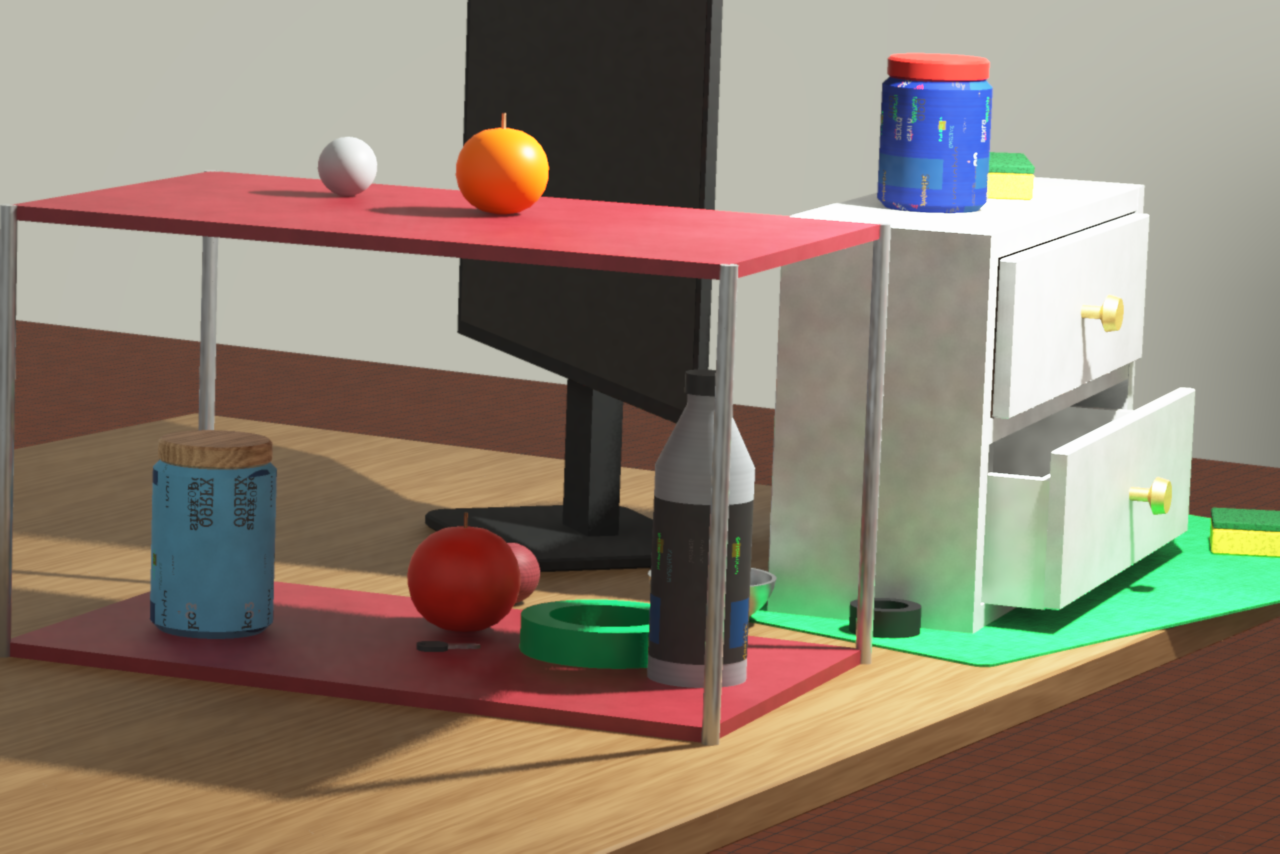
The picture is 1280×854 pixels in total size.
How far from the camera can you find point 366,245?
2904 millimetres

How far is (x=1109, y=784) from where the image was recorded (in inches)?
224.22

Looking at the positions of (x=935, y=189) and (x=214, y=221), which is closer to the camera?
(x=214, y=221)

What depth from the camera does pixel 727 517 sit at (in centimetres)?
283.6

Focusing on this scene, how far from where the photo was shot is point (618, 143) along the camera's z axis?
3.398 m

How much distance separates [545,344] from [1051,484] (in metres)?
0.501

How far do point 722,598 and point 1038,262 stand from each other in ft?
1.716

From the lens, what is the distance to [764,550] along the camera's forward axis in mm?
3528

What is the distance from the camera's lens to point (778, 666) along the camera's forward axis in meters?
3.052

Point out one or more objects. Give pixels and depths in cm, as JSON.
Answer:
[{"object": "ball", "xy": [347, 166], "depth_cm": 310.2}]

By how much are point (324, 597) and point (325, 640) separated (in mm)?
150

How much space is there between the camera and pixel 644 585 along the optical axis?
336.9 cm

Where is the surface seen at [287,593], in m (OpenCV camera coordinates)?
(-0.247, 0.117, 3.239)

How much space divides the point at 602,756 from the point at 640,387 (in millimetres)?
600

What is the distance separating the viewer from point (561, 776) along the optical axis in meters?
2.757

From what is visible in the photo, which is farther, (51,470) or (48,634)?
(51,470)

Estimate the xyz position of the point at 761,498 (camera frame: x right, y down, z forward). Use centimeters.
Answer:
(9.9, 5.8, 376.2)
